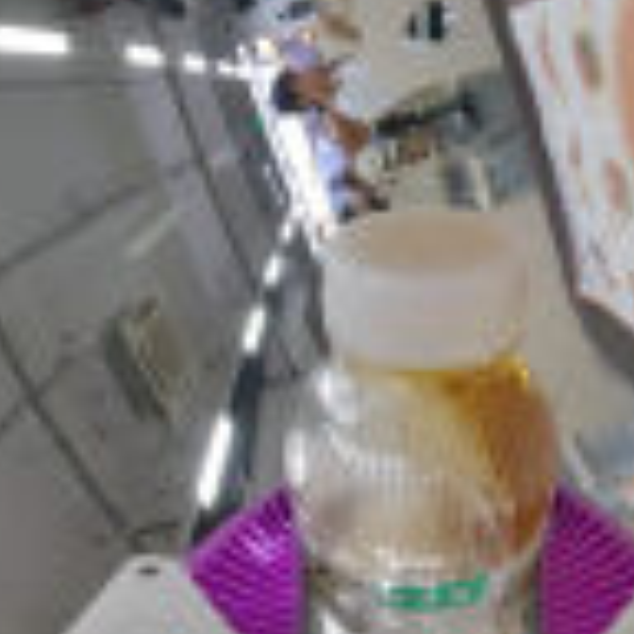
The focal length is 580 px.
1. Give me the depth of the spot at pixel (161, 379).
183.2 in
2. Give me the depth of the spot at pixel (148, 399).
180.1 in
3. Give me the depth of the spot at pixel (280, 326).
329.9 in
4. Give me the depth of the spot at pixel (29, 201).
178.5 in
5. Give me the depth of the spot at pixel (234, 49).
292.8 in
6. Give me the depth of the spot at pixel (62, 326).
185.8 in
